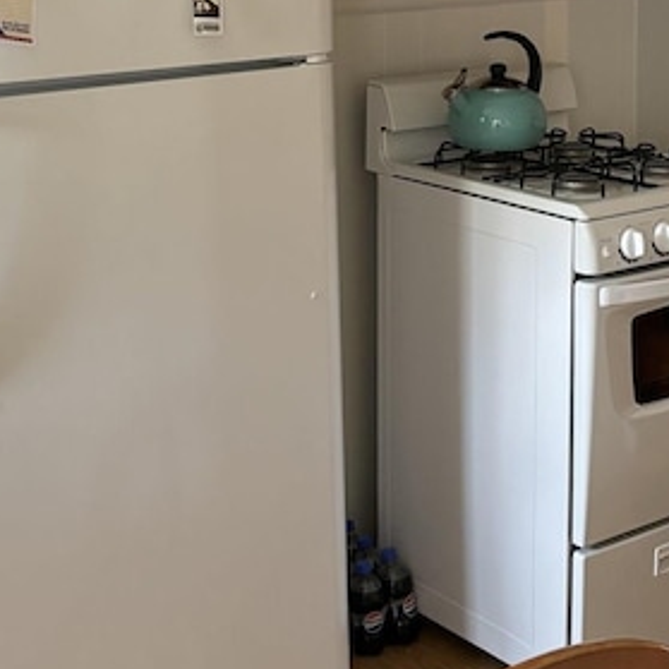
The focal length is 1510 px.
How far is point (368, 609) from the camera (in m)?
2.998
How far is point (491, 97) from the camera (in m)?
3.002
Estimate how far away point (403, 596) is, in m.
3.035
